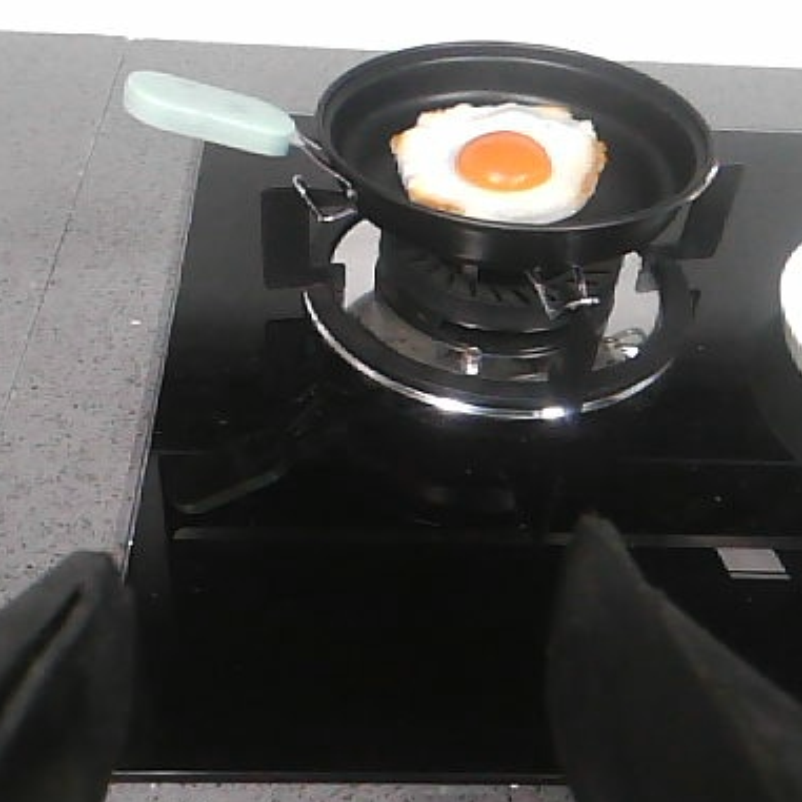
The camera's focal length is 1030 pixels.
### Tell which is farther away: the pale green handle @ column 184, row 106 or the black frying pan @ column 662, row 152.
The black frying pan.

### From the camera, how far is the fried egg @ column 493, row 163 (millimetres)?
About 430 millimeters.

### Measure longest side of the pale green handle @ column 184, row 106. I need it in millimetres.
About 65 millimeters.

